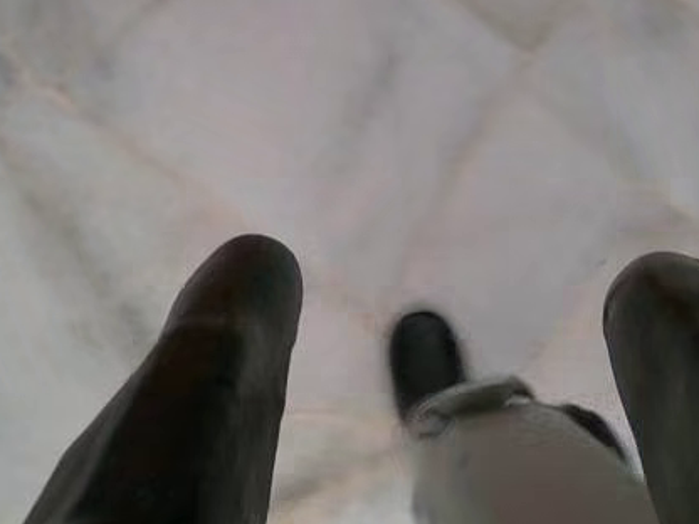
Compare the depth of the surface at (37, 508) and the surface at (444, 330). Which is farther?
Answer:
the surface at (444, 330)
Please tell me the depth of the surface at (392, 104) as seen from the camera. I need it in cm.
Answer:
62.9 centimeters
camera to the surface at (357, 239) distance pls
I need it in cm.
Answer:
63.4 centimeters
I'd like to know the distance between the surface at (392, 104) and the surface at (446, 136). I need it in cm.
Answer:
5.8 centimeters
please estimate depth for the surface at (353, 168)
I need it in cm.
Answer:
63.4 centimeters
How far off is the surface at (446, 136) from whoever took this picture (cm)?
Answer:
62.4 centimeters
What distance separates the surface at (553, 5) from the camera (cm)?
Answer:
61.2 centimeters
